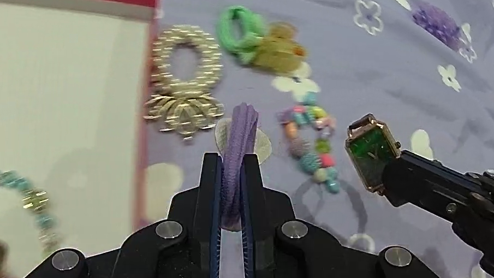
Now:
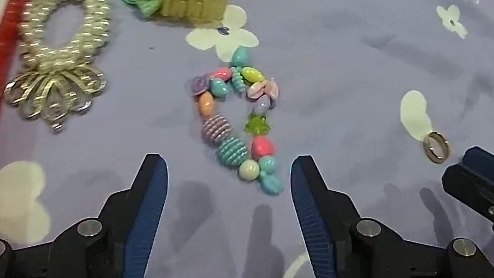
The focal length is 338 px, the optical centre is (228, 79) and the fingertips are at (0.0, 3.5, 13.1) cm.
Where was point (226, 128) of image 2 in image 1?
[305, 146]
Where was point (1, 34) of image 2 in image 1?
[144, 64]
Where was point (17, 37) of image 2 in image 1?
[150, 68]
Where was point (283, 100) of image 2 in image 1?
[338, 130]
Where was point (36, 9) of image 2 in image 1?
[165, 47]
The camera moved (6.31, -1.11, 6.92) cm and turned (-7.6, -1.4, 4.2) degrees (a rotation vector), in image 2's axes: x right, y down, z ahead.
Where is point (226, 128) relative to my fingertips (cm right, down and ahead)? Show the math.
Match in image 1: (305, 146)
Lens distortion: small
Without the rotation = (305, 146) rotated by (7.6, 1.4, -4.2) degrees = (315, 95)
Disparity in x = 315 - 226 = 89 px
Pixels from centre = 315 - 228 = 87 px
Depth = (focal length * move right - pixels from centre * move ahead) / disparity = (338 * 6.31 - 87 * 6.92) / 89 = (2132.78 - 602.04) / 89 = 1530.74 / 89 = 17.2 cm
Right of the camera = (x - centre x) * depth / focal length = (226 - 228) * 17.2 / 338 = -0.1 cm
Down from the camera = (y - centre y) * depth / focal length = (128 - 79) * 17.2 / 338 = 2.5 cm
From the fingertips = (right, down, depth) - fingertips = (-0.1, 2.5, 17.2) - (0.0, 3.5, 13.1) = (-0.1, -1.0, 4.1) cm
Would the fingertips close on that exact spot? no
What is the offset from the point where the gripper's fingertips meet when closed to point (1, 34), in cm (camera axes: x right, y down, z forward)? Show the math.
Match in image 1: (144, 64)
Lens distortion: too large to triangulate
Estimated depth ~ 13.6 cm
Right of the camera ~ -11.0 cm
Down from the camera ~ -2.2 cm
From the fingertips = (right, down, depth) - fingertips = (-11.0, -2.2, 13.6) - (0.0, 3.5, 13.1) = (-11.0, -5.7, 0.5) cm
Would the fingertips close on that exact spot? no
